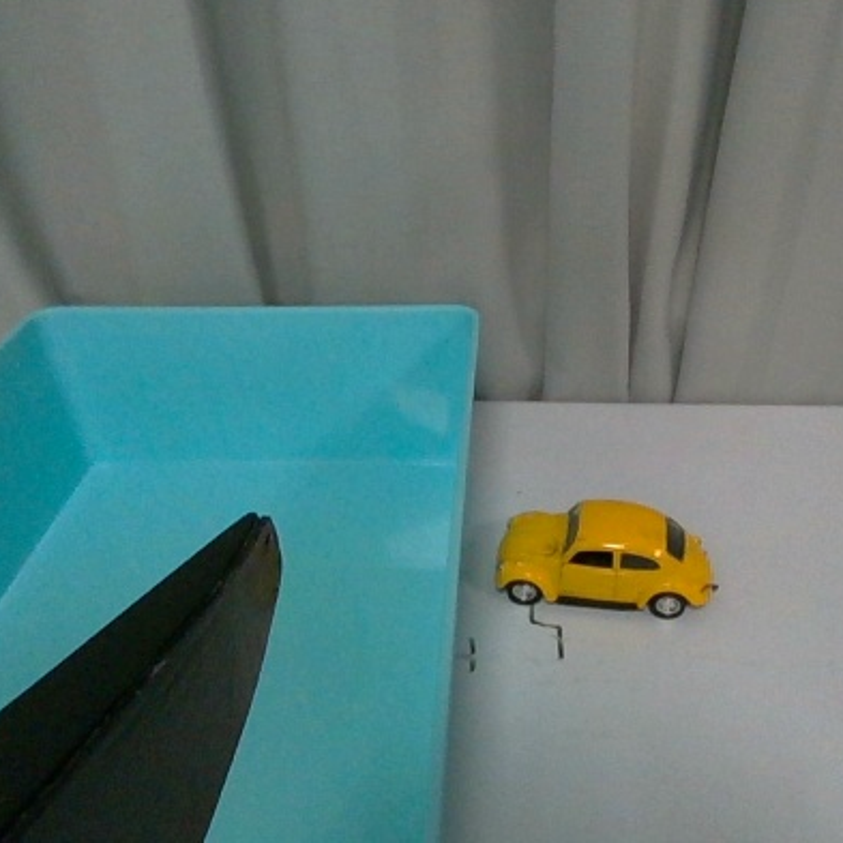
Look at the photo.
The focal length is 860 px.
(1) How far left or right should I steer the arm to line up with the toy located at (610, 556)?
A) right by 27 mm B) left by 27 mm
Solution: A
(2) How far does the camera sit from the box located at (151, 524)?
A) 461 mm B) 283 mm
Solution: A
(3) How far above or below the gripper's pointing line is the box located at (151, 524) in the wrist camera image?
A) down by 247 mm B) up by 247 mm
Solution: A
